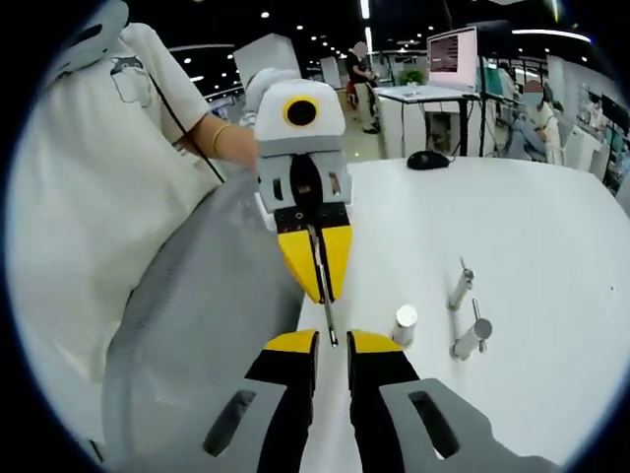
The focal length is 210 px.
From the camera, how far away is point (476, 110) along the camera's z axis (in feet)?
4.161

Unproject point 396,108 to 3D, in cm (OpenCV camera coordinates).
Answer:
(65.3, -122.6, 159.7)

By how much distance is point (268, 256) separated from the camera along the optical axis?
0.291 meters

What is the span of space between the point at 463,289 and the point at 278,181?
0.201m

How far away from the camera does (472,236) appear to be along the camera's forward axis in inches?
10.55

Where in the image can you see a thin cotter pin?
(322, 277)

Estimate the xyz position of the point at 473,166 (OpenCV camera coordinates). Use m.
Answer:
(0.379, -0.190, 0.413)

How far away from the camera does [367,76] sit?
2.484 m

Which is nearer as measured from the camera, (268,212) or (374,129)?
(268,212)

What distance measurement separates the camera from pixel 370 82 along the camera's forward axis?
2620 millimetres

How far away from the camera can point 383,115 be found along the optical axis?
173.6 cm

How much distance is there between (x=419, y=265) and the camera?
0.260m

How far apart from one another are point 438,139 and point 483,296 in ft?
8.211

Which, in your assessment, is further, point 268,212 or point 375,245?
point 375,245

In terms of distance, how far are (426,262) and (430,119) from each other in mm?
2356

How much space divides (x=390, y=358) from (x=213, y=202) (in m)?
0.262

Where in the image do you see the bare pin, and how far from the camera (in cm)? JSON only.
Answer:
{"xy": [404, 323], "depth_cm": 15.0}

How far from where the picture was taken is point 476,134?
1.412 metres

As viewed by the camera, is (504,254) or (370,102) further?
(370,102)
